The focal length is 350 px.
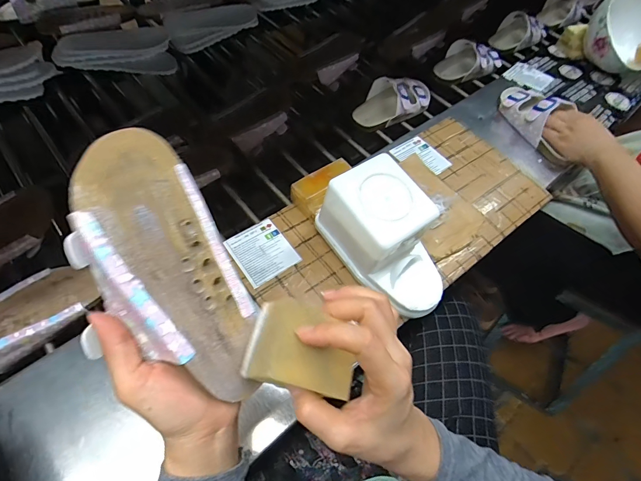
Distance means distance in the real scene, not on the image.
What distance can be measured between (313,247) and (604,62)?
2.553ft

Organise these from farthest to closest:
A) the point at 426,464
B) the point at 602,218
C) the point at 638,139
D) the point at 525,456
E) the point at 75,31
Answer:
the point at 525,456 > the point at 638,139 > the point at 75,31 > the point at 602,218 > the point at 426,464

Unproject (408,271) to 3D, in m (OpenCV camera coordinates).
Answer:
(0.114, 0.040, 0.457)

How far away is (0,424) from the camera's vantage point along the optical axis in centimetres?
36.7

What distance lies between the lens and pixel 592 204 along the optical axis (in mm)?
738

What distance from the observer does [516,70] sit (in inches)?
31.20

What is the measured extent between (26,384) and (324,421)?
1.210 feet

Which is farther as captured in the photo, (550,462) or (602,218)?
(550,462)

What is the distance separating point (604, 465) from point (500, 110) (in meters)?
1.221

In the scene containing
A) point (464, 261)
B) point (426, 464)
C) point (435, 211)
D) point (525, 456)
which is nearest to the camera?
point (426, 464)

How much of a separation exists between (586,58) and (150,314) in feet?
3.384

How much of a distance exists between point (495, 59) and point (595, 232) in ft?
1.522

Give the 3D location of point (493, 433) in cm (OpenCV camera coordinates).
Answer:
(23.7, 26.5, 48.6)

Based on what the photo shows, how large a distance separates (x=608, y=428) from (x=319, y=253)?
1.307 metres

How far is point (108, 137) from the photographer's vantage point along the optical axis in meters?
0.247

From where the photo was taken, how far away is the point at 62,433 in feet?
1.205

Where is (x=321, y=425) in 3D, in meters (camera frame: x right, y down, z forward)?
(0.001, 0.118, 0.225)

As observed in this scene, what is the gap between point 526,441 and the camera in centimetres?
123.1

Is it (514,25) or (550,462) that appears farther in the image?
(550,462)

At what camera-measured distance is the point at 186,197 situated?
0.270 meters

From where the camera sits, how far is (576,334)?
1.038 m

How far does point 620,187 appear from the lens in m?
0.571

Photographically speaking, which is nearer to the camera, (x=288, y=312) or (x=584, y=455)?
(x=288, y=312)
